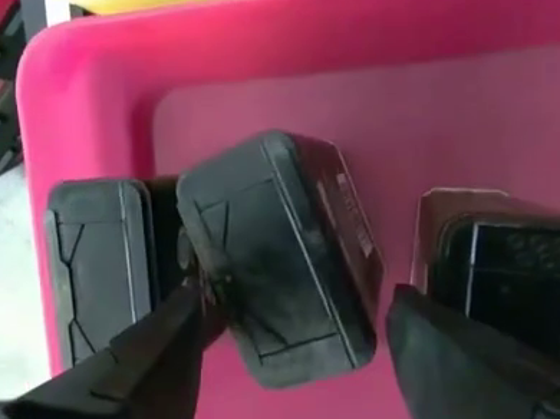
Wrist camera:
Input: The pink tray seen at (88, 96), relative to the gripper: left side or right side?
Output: left
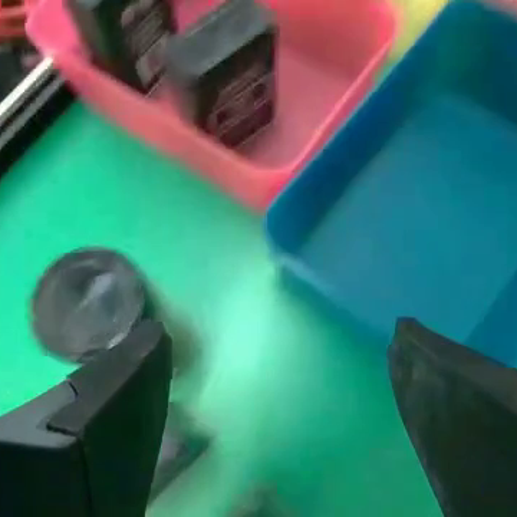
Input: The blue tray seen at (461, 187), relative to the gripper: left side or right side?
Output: right
